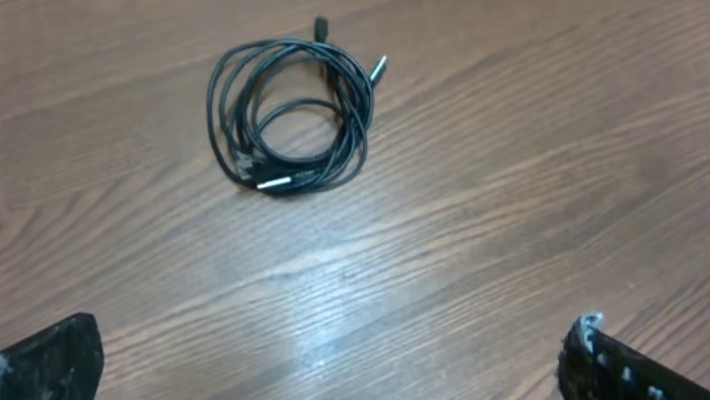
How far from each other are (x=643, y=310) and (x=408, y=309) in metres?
0.216

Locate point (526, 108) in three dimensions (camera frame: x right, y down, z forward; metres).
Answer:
(0.174, -0.094, 0.482)

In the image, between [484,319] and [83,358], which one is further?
[484,319]

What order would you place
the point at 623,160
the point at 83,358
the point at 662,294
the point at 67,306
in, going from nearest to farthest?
the point at 83,358 < the point at 67,306 < the point at 662,294 < the point at 623,160

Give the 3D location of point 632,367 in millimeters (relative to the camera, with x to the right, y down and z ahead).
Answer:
(44, 26, 77)

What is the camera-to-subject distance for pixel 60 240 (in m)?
0.372

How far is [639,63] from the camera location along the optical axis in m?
0.526

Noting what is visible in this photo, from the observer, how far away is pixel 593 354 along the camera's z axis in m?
0.087

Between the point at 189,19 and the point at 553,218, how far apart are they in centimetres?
40.2

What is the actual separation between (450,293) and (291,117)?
0.699 feet

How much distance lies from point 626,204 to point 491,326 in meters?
0.189

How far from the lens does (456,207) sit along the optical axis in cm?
43.5

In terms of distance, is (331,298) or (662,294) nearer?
(331,298)

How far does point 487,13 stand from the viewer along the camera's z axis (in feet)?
1.691

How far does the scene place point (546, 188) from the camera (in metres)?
0.456

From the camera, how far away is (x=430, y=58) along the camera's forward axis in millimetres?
484

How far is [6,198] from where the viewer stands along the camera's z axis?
0.375 meters

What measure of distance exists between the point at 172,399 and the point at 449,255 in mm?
250

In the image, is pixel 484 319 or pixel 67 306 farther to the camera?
pixel 484 319

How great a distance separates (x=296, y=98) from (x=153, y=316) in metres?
0.228

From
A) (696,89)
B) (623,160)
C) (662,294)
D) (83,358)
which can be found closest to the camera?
(83,358)

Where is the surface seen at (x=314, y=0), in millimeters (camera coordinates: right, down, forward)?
(-43, -210, 485)

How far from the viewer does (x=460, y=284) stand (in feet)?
1.357
